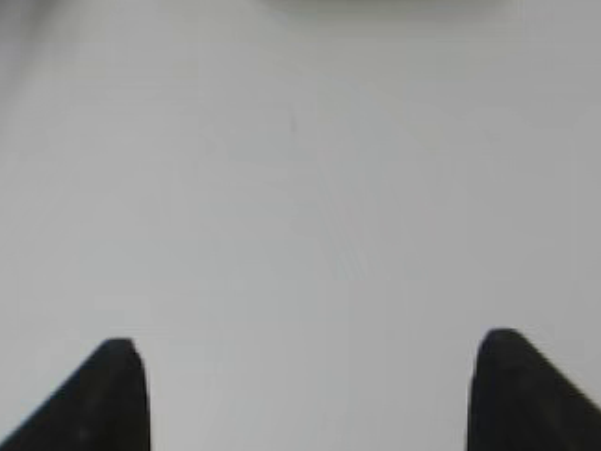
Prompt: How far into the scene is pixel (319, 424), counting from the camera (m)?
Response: 0.363

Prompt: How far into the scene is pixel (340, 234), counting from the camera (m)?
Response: 0.417

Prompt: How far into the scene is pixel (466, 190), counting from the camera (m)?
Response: 0.428

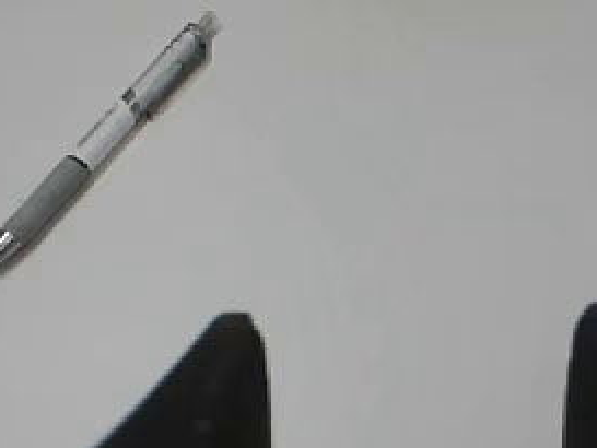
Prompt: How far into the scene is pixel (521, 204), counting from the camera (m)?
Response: 0.404

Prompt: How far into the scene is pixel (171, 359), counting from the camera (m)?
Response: 0.385

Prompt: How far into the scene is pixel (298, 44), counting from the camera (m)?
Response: 0.465

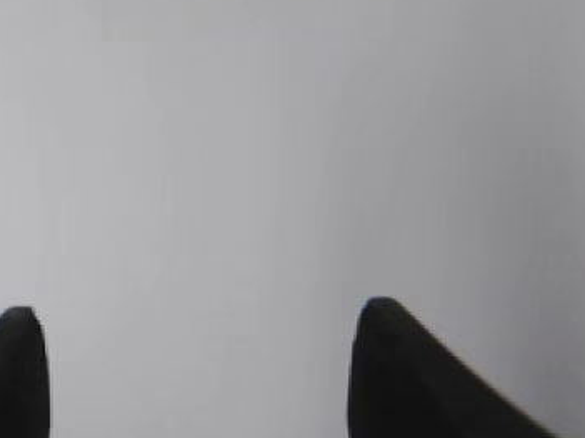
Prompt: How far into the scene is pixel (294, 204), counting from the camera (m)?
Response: 0.386

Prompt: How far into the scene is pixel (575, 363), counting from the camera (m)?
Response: 0.404

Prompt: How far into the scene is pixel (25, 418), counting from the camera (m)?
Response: 0.103

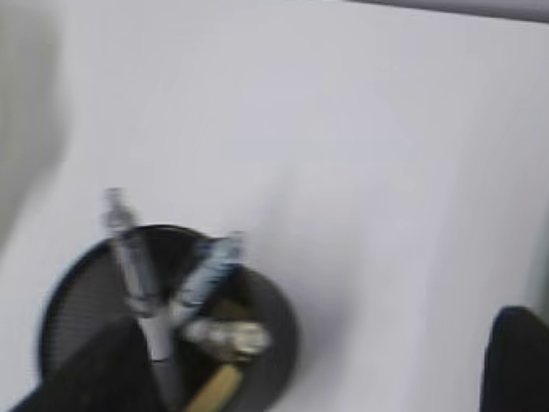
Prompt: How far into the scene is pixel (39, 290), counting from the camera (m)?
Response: 0.394

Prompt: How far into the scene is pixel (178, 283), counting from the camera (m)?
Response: 0.316

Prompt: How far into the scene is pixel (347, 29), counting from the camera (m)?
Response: 0.388

